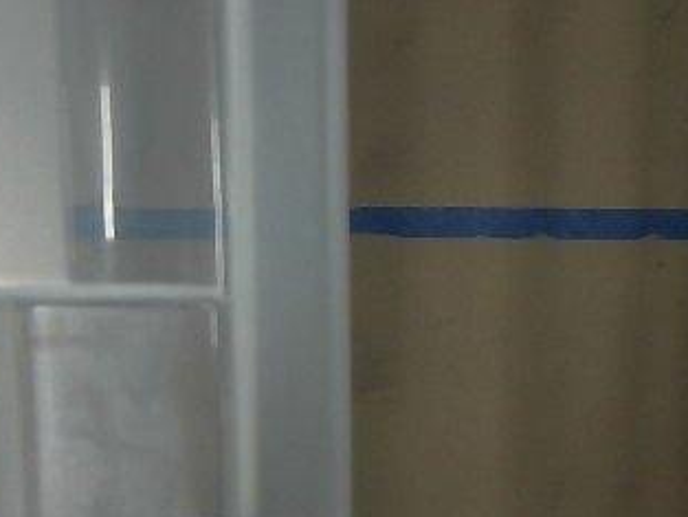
Operator: Please tell me the depth of the point at <601, 73> as seen from the camera. [centimetres] Round it. Tell me briefly.
Robot: Roughly 31 cm.
Operator: Please tell me the depth of the point at <434, 117> as seen from the camera. [centimetres] Round it. Tell me briefly.
Robot: Roughly 32 cm.
Operator: Please tell me the depth of the point at <658, 454> as seen from the camera. [centimetres] Round it. Tell me briefly.
Robot: Roughly 34 cm.
Operator: Please tell me the depth of the point at <390, 476> as seen from the camera. [centimetres] Round it. Tell me briefly.
Robot: Roughly 34 cm.
Operator: Please tell me the depth of the point at <515, 458> as seen from the camera. [centimetres] Round it. Tell me briefly.
Robot: Roughly 34 cm.
Operator: Please tell me the depth of the point at <568, 133> as seen from the camera. [centimetres] Round it. Tell me briefly.
Robot: Roughly 31 cm.
Operator: depth of the point at <394, 491>
[centimetres] Round it. Tell me briefly.
Robot: I'd estimate 35 cm.
Operator: how far is the point at <434, 117> from the point at <658, 454> in real life
[centimetres] Round it. Tell me briefly.
Robot: Somewhere around 14 cm.
